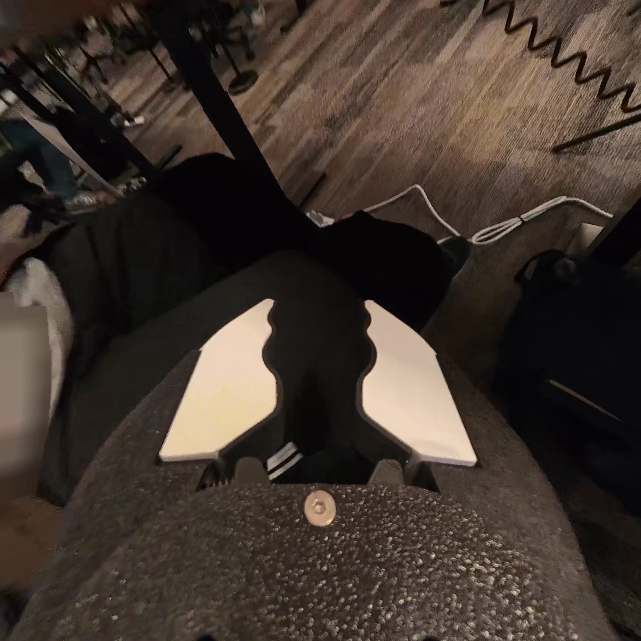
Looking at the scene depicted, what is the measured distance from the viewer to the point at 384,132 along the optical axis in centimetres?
122.5

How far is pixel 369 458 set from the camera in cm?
7.5

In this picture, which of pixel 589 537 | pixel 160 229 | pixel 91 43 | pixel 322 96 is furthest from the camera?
pixel 91 43

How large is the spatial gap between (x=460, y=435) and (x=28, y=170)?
316.7 cm

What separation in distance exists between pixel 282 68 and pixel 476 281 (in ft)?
6.700

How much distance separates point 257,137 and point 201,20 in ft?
4.513

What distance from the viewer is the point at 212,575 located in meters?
0.042

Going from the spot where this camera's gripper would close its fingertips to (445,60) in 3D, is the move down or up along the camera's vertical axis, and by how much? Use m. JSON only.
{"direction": "up", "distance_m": 1.234}

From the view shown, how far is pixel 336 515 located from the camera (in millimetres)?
49

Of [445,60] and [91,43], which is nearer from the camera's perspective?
[445,60]

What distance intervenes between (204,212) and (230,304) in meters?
0.134

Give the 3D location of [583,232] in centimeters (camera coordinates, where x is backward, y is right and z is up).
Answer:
(-76.3, 74.7, 25.1)

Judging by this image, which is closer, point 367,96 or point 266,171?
point 266,171

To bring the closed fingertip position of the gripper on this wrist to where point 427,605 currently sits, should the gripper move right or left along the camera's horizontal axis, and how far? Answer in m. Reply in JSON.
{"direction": "right", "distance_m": 0.016}

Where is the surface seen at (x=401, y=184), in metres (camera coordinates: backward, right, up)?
(-1.069, 0.320, 0.541)

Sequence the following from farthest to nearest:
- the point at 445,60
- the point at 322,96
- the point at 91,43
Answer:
1. the point at 91,43
2. the point at 322,96
3. the point at 445,60

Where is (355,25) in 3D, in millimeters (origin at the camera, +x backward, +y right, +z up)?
(-1731, 227, 1897)

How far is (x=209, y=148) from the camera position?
5.633 ft

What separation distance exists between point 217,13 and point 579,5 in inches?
96.19

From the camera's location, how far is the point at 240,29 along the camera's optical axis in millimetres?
2132

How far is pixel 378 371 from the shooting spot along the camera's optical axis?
0.086m

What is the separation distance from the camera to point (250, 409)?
0.072 metres

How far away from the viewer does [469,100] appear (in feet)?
3.706

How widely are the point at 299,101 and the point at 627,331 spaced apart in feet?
5.994

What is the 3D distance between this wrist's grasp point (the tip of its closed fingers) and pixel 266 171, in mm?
859

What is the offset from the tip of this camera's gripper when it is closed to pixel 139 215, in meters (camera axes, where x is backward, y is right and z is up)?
(-0.149, -0.198, 0.106)

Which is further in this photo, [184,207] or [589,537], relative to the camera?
[589,537]
